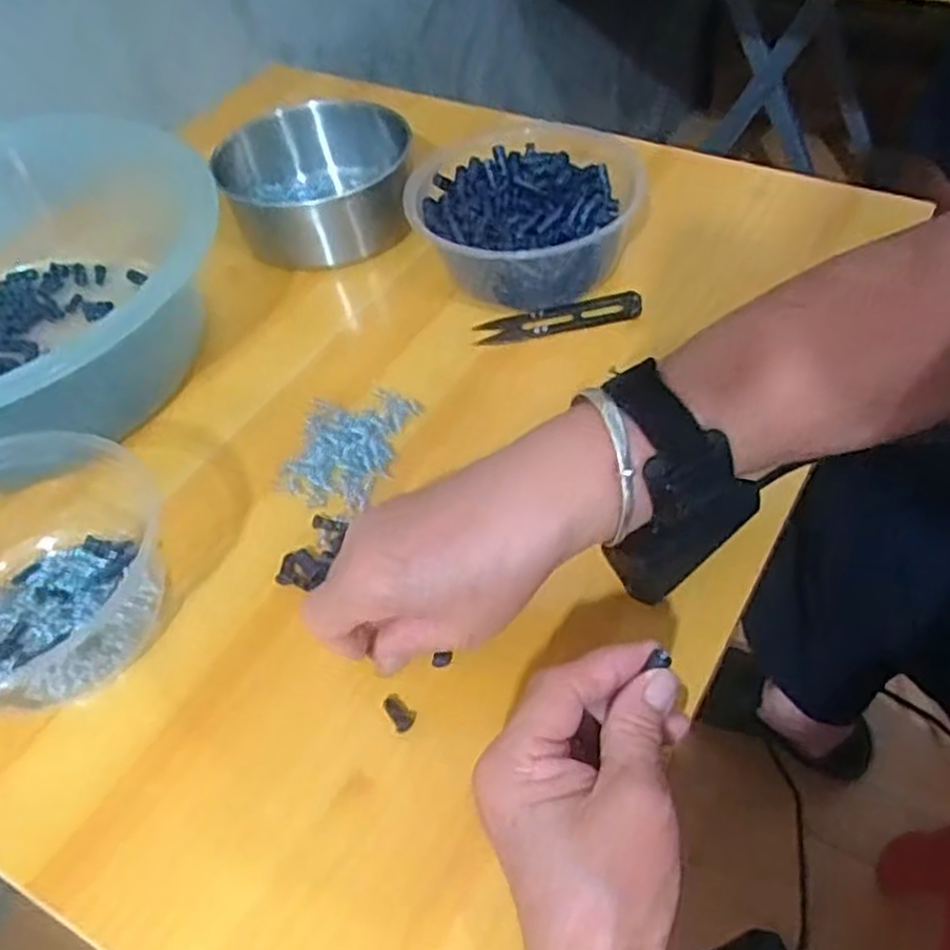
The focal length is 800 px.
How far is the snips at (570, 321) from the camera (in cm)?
48.4
